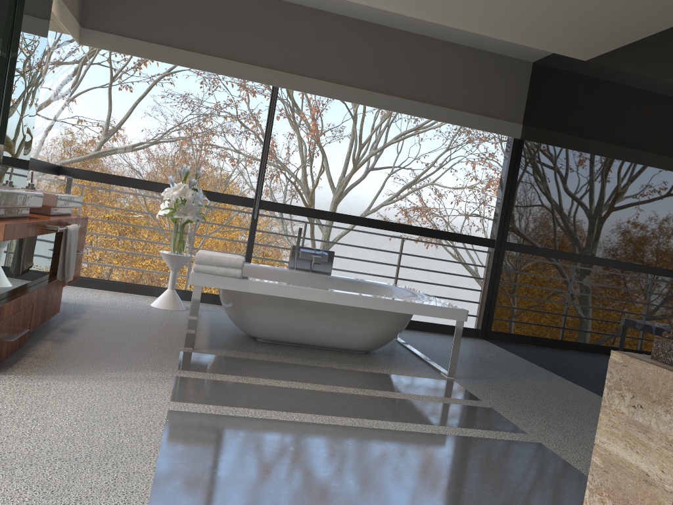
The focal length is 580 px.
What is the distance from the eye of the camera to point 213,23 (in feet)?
18.0

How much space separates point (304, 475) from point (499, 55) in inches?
204

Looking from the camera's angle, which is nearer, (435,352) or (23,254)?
(23,254)

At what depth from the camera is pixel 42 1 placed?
13.2 ft

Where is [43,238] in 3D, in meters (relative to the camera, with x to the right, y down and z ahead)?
(-1.76, -0.05, 3.51)

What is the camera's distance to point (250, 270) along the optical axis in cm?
494

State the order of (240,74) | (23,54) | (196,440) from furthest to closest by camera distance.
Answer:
(240,74), (23,54), (196,440)

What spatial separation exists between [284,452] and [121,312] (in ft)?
8.89

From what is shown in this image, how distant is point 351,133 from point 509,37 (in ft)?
47.3

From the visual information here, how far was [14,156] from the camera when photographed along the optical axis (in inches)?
156

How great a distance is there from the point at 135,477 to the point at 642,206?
3.89m

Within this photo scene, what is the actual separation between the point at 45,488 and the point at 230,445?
0.73m

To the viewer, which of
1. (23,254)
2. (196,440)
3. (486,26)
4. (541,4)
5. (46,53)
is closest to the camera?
(196,440)

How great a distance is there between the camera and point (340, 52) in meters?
5.75

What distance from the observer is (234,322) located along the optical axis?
170 inches

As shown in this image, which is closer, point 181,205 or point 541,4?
point 541,4

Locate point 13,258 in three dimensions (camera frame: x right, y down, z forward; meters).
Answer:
(-1.67, 0.06, 3.01)

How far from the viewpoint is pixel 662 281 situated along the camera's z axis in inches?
157

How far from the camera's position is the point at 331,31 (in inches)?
225

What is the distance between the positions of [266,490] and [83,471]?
2.01 feet

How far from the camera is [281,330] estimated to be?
423 cm

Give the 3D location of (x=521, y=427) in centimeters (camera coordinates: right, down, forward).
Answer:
(104, 101, 327)

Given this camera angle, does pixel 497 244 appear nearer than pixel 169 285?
No
